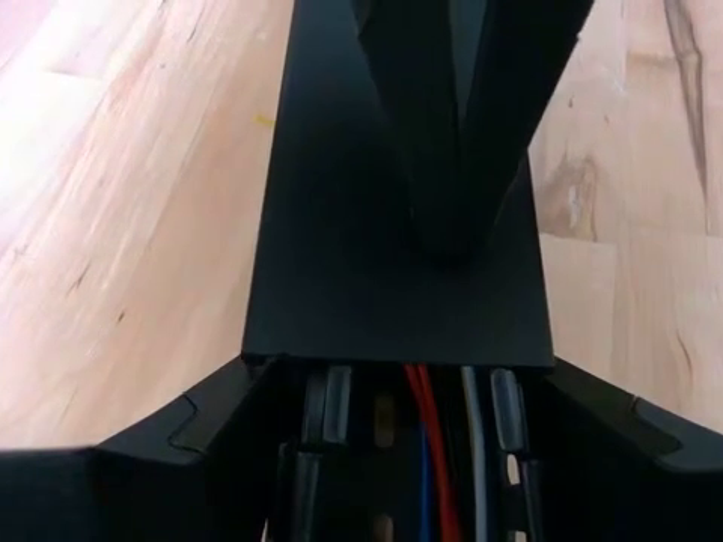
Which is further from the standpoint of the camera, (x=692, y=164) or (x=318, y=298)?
(x=692, y=164)

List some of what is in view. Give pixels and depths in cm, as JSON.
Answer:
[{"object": "flat black cover", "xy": [380, 286], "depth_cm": 9.0}]

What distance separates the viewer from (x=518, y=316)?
87 millimetres

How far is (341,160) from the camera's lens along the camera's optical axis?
0.100 meters

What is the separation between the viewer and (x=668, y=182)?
144mm

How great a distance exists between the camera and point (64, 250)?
0.468ft

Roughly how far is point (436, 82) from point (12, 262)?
0.136m

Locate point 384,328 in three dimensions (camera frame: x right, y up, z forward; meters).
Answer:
(0.004, -0.010, 0.086)

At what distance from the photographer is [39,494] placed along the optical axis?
34 mm

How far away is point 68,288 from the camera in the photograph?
13.7 cm

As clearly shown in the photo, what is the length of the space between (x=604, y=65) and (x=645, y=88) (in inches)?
0.61

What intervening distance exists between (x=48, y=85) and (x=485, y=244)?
0.173 metres

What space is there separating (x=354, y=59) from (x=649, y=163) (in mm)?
97

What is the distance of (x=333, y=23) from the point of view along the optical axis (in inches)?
4.60

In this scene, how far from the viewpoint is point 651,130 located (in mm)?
154

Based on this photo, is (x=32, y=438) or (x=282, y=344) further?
(x=32, y=438)

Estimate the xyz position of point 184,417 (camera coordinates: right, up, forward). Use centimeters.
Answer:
(-2.4, -2.0, 6.6)

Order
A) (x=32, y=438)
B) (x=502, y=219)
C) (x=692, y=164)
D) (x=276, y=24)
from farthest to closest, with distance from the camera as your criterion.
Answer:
(x=276, y=24)
(x=692, y=164)
(x=32, y=438)
(x=502, y=219)
